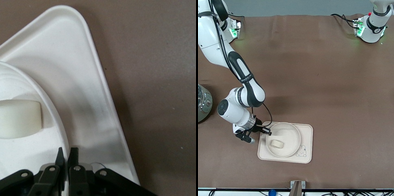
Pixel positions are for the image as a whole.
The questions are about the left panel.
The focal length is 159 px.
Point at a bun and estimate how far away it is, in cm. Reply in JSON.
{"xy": [13, 118], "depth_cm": 15.5}
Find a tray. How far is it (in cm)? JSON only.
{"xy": [70, 61], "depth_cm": 16.1}
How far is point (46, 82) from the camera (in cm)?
17.9
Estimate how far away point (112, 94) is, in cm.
14.6
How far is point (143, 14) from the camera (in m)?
0.127
